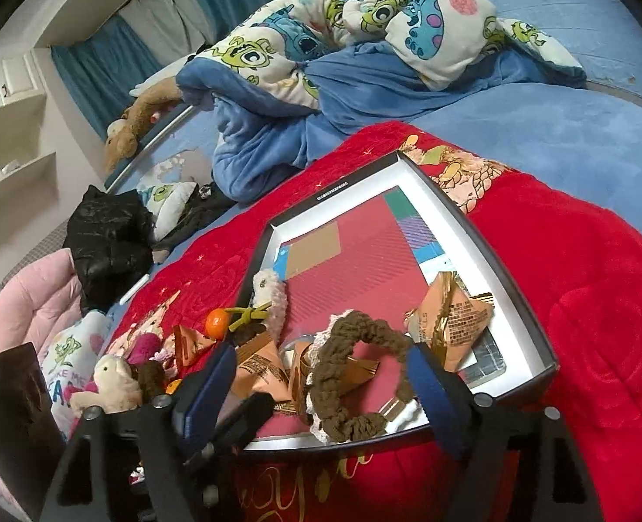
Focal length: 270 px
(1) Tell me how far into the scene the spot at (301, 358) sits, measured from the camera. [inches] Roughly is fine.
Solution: Close to 6 inches.
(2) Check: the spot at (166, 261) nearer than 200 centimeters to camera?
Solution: yes
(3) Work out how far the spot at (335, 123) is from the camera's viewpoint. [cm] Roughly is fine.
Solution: Around 66 centimeters.
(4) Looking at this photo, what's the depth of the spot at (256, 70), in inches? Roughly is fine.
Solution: I'd say 23 inches.
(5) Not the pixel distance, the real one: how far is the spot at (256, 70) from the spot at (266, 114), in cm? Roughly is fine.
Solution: My estimate is 14 centimeters.
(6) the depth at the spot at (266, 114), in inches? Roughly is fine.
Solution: It's about 27 inches away.
